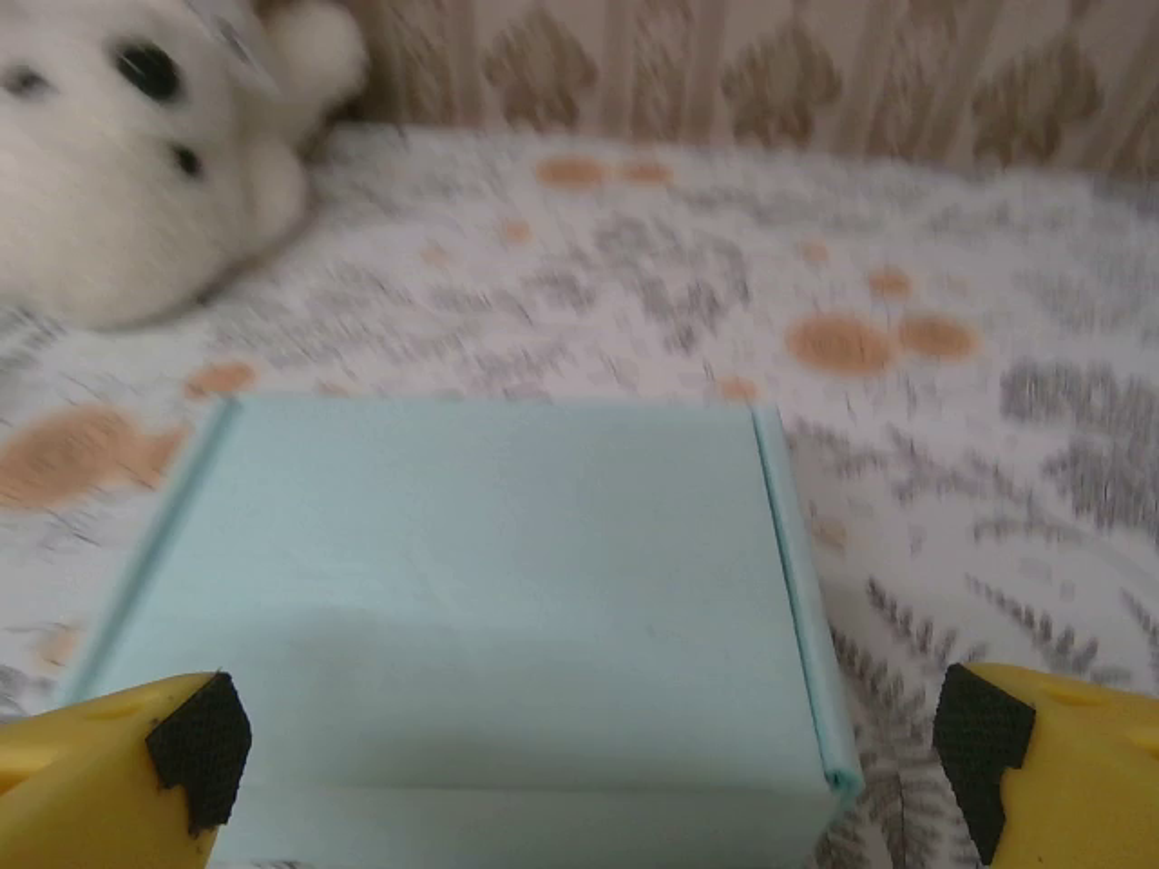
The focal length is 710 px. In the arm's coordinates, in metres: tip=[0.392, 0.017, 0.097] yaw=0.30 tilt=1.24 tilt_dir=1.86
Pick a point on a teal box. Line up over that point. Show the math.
Teal box: at (520, 634)
Spot straight below the gripper: (589, 816)
Gap right in the picture: about -0.014 m
Gap up in the picture: about 0.034 m
Picture right, in the arm's axes = (cos(yaw), sin(yaw)) = (cos(0.30), sin(0.30)) = (0.955, 0.296)
Picture up, in the arm's axes = (-sin(yaw), cos(yaw)) = (-0.296, 0.955)
Move = gap right * picture right + gap up * picture up = -0.014 * (0.955, 0.296) + 0.034 * (-0.296, 0.955) = (-0.023, 0.028) m
Target = tip + move = (0.392, 0.017) + (-0.023, 0.028) = (0.369, 0.045) m
Distance to move = sqrt((-0.023)^2 + 0.028^2) = 0.036 m
Lined up before the move (within 0.02 m)? 0.036 >= 0.02, so no
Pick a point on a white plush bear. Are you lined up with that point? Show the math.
White plush bear: at (158, 118)
Spot straight below the gripper: (589, 816)
Gap right in the picture: about -0.143 m
Gap up in the picture: about 0.205 m
Picture right, in the arm's axes = (cos(yaw), sin(yaw)) = (cos(0.30), sin(0.30)) = (0.955, 0.296)
Picture up, in the arm's axes = (-sin(yaw), cos(yaw)) = (-0.296, 0.955)
Move = gap right * picture right + gap up * picture up = -0.143 * (0.955, 0.296) + 0.205 * (-0.296, 0.955) = (-0.197, 0.153) m
Target = tip + move = (0.392, 0.017) + (-0.197, 0.153) = (0.195, 0.170) m
Distance to move = sqrt((-0.197)^2 + 0.153^2) = 0.249 m
Lined up (within 0.02 m)? 0.249 >= 0.02, so no
